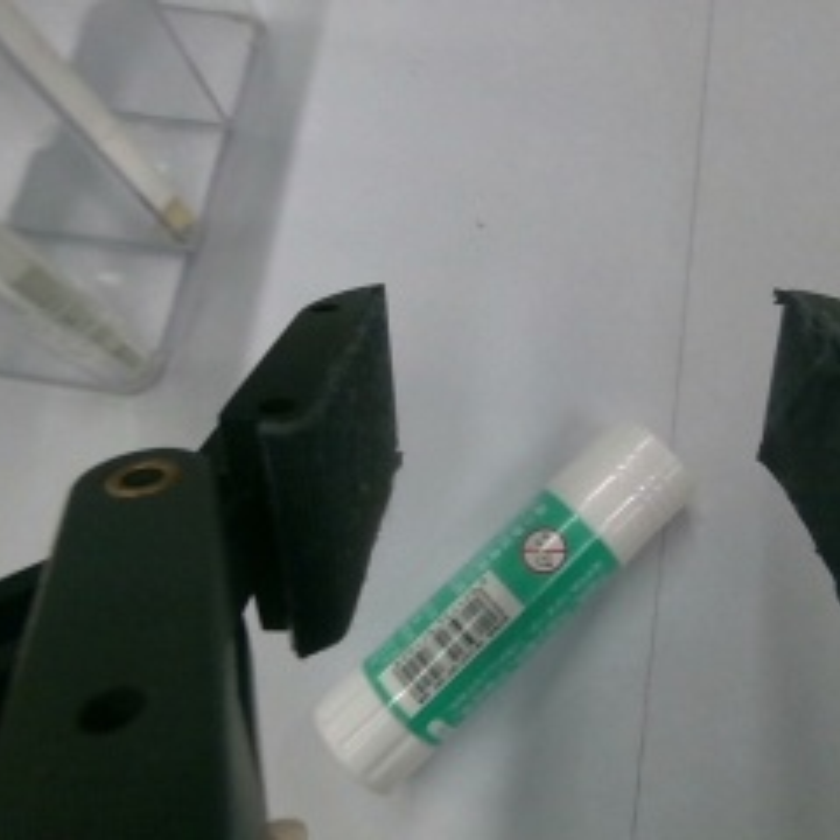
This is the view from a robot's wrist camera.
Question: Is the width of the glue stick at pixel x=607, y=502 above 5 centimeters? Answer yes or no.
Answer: No.

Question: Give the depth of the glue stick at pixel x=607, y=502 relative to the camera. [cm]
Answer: Estimated at 16.8 centimeters.

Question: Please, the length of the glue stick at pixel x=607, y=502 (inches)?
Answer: I'd guess 3.7 inches.

